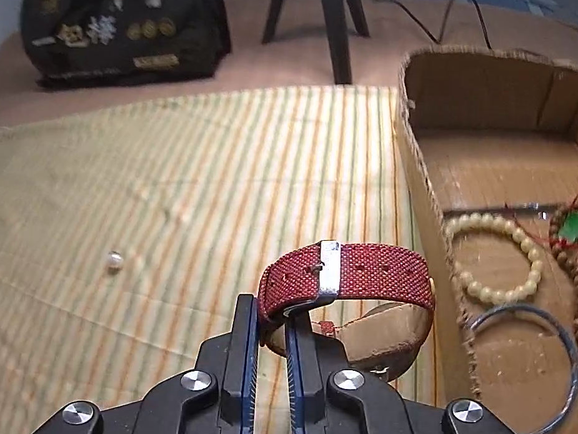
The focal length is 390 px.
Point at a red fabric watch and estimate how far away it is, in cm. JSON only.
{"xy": [318, 274], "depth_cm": 9.9}
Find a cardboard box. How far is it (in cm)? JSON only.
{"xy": [488, 127], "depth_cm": 24.9}
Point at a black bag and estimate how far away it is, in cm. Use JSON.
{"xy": [124, 9], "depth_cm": 32.5}
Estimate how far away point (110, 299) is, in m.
0.198
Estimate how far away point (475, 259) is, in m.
0.186
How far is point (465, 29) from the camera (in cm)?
38.5
